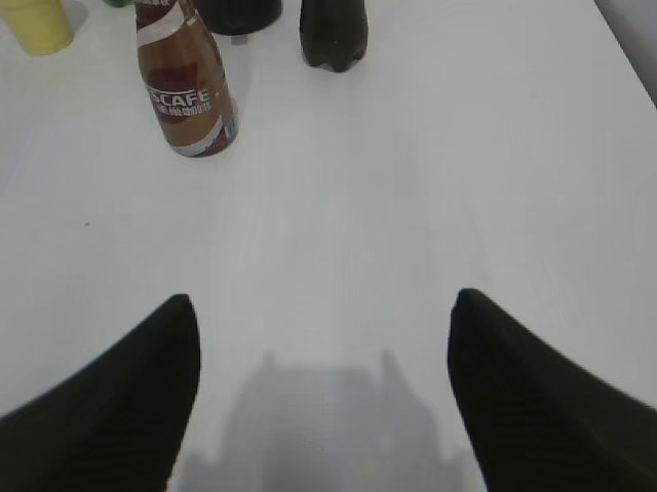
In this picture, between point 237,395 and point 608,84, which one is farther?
point 608,84

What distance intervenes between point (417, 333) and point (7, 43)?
0.456 m

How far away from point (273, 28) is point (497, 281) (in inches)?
12.18

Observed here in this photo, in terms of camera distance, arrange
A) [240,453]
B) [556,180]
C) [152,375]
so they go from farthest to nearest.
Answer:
[556,180] > [240,453] > [152,375]

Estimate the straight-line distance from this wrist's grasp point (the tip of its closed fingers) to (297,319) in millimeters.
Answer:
166

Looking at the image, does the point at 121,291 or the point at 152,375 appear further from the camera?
the point at 121,291

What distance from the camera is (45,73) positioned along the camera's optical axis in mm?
435

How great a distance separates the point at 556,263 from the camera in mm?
298

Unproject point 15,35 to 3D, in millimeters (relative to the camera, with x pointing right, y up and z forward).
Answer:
(-275, 168, 443)

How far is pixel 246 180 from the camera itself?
1.146ft

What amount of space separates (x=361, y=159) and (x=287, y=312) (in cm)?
12.8

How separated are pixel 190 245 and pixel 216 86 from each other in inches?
4.12

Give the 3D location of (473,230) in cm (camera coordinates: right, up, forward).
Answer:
(8.9, -0.2, 31.6)

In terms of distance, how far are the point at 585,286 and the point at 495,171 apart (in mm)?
96

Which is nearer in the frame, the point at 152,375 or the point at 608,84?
the point at 152,375

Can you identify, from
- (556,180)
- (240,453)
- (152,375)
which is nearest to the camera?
(152,375)

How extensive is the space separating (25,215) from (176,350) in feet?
0.962

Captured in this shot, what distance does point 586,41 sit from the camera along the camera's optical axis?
42.6cm

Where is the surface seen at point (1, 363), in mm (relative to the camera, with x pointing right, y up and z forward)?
(-179, -74, 276)

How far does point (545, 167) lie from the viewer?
34.4 centimetres

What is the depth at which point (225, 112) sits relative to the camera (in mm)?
349

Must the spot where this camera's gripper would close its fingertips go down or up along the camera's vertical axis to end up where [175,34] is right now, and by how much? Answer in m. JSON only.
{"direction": "up", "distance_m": 0.136}

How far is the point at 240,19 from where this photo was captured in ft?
1.469

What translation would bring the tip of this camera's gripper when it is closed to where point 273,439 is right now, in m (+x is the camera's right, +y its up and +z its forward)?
(-0.027, -0.078, 0.125)

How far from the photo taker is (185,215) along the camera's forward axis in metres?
0.333

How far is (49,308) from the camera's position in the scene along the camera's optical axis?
0.296 m

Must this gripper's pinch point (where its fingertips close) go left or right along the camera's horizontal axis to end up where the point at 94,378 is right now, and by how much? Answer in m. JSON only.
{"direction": "left", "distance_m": 0.037}
